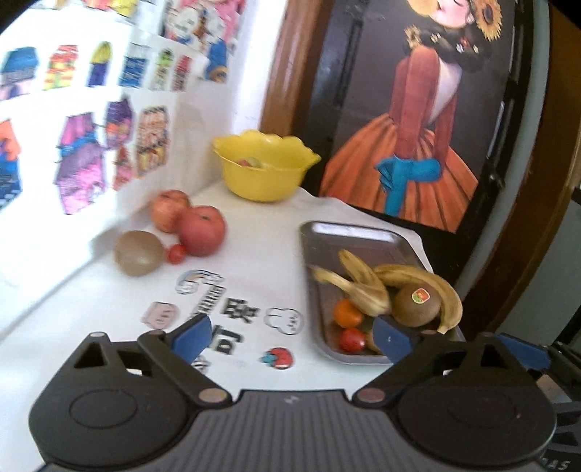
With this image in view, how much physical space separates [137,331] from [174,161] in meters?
0.31

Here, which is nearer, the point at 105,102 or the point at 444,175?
the point at 105,102

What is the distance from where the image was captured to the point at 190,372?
0.228 feet

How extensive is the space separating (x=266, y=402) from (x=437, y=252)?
1.15 m

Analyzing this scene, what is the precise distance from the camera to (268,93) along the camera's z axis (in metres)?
0.56

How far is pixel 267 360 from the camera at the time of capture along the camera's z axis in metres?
0.24

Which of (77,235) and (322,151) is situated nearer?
(77,235)

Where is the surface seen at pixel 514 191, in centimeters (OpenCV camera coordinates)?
(86.4, -23.7, 76.4)

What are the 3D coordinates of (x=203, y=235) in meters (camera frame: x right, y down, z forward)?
(-0.114, -0.022, 0.332)

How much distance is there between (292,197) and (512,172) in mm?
921

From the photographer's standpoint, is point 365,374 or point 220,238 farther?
point 220,238

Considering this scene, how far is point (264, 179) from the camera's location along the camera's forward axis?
48.2cm

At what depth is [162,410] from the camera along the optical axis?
0.05 meters

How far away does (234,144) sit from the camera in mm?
571

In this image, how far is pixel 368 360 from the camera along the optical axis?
245mm

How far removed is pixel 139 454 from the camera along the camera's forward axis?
3.4 centimetres

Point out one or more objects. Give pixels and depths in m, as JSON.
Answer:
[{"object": "white tablecloth", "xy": [261, 251], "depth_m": 0.398}, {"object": "wall drawings", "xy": [91, 160], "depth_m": 0.233}, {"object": "bananas", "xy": [367, 287], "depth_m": 0.290}]

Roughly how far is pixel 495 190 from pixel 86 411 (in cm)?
124.0
